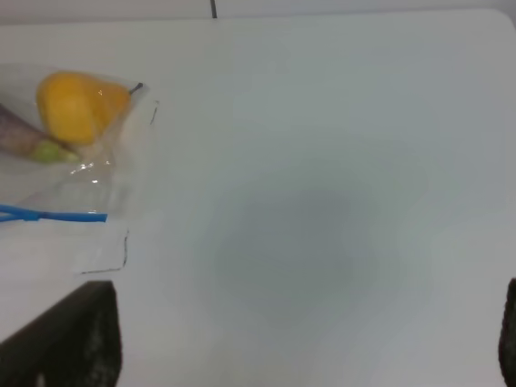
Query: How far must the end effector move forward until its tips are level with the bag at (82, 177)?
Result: 0.374 m
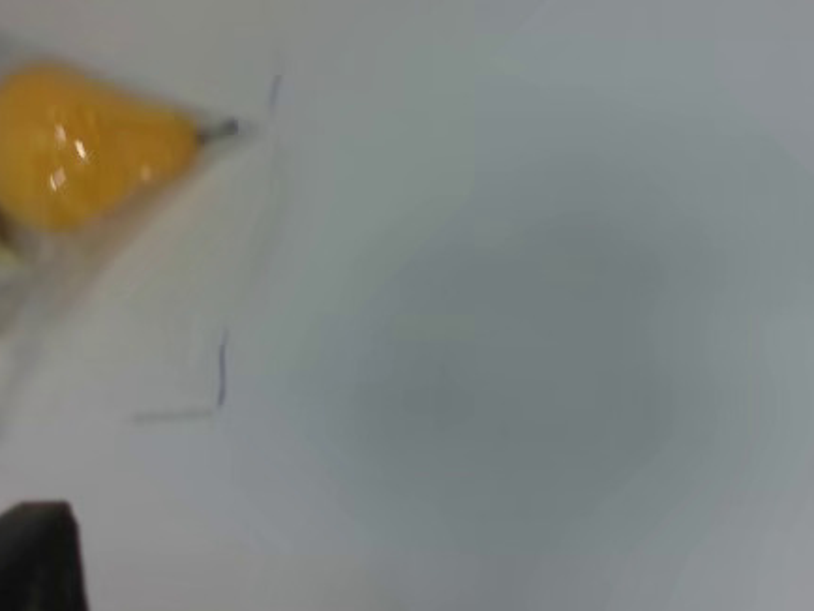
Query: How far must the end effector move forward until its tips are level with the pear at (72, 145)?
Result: 0.374 m
